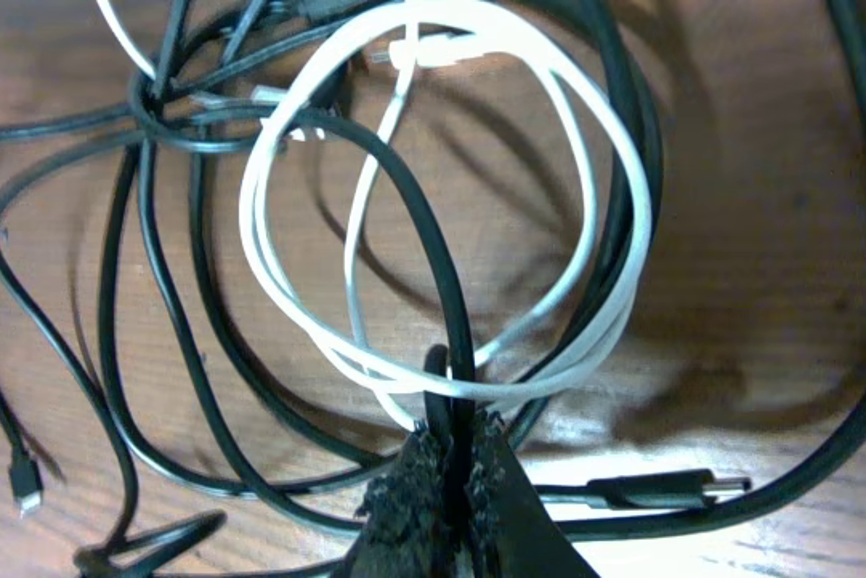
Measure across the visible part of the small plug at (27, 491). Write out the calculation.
True size ~ 2.7 cm
Opposite edges: (20, 455), (32, 512)
Size in pixels = sqrt((32 - 20)**2 + (512 - 455)**2) = 58 px
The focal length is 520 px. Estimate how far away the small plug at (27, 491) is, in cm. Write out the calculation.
Depth = focal length * true size / size in pixels = 520 * 2.7 / 58 = 24.2 cm
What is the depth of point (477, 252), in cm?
14.0
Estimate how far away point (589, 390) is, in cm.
13.0
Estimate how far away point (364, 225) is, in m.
0.15
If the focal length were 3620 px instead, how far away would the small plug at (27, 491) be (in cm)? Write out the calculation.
Depth = focal length * true size / size in pixels = 3620 * 2.7 / 58 = 168.5 cm
